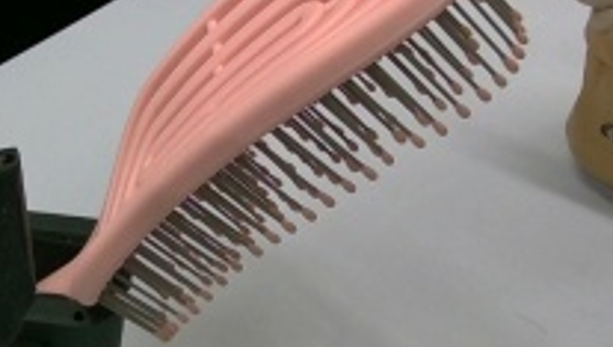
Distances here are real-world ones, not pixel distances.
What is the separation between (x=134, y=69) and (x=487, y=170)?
256mm

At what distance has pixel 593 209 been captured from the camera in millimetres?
257

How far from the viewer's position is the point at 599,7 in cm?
21.2

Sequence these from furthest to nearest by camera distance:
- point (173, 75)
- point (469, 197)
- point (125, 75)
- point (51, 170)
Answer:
1. point (125, 75)
2. point (51, 170)
3. point (469, 197)
4. point (173, 75)

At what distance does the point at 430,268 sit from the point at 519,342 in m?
0.044

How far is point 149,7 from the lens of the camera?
50.6cm

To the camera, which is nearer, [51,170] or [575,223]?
[575,223]

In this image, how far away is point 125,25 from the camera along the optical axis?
0.491 metres

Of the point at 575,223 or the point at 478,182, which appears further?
the point at 478,182

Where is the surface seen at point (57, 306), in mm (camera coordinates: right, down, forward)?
(-63, 34, 161)

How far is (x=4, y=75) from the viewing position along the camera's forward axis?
480 millimetres

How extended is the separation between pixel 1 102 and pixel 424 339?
355 mm

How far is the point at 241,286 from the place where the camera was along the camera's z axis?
27.2 centimetres

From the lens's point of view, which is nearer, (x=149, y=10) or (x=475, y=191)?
(x=475, y=191)

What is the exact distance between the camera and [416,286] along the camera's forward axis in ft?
0.823

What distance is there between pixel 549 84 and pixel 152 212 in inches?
9.77

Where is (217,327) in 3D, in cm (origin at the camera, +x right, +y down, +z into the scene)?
(-3.6, 6.1, 26.0)

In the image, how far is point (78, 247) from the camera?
0.180 metres

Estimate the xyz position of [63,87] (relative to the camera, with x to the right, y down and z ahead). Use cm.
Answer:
(-17.1, -6.0, 44.0)

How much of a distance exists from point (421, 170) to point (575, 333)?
0.099 m

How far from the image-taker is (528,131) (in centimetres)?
29.8

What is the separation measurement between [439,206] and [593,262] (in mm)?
63

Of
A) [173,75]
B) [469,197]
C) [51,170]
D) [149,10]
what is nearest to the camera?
[173,75]
